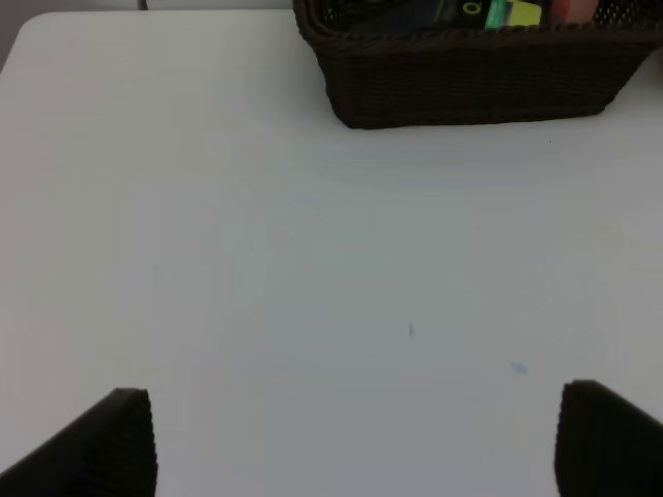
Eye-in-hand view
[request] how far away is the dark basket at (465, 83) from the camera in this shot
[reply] 492 millimeters.
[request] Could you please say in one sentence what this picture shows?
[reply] The picture shows a dark woven basket of colourful items at the far side of a bare, whitish table, with two black gripper fingers in the lower corners.
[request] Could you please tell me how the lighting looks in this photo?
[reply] Dim and fairly even
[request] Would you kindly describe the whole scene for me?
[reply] A mostly empty, pale tabletop fills the view, with a couple of small marks on its surface. At the top, towards the right, sits a dark woven basket holding some items with black, green, yellow and reddish parts. The dark tips of a gripper reach in from the two bottom corners.
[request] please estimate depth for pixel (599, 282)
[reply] 452 millimeters.
